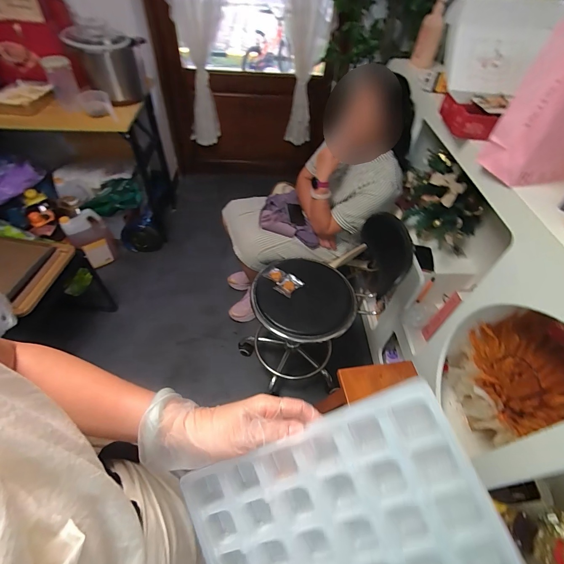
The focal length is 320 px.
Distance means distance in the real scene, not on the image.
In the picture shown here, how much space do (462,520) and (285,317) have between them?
0.83 meters

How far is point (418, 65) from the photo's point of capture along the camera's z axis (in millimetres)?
1187

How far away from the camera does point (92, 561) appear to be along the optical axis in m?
0.18

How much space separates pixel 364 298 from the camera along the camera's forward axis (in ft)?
5.53

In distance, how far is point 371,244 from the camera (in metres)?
1.25

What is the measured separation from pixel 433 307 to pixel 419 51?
3.109ft

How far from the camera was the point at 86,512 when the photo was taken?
0.622 ft

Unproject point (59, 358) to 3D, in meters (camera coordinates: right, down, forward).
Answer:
(-0.234, 0.080, 0.332)

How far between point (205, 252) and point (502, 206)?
62.06 inches

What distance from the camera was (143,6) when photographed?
167.1cm

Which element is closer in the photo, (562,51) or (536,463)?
(562,51)

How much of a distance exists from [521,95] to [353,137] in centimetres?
57.0

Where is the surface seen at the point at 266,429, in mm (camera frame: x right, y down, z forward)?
(-14, 133, 284)

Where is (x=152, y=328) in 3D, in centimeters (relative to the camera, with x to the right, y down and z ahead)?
(-66.6, 24.2, 162.3)

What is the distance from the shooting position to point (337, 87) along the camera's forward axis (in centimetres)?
88.9

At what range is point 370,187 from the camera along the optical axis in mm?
1140

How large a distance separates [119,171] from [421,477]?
217.9cm

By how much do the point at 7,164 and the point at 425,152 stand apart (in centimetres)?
219.8

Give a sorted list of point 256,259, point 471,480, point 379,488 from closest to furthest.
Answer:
1. point 471,480
2. point 379,488
3. point 256,259

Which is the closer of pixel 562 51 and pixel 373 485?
pixel 373 485

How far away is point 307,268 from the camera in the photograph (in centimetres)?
119.2

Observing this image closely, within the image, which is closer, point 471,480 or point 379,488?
point 471,480

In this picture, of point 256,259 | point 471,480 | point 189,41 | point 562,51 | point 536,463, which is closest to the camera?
point 471,480
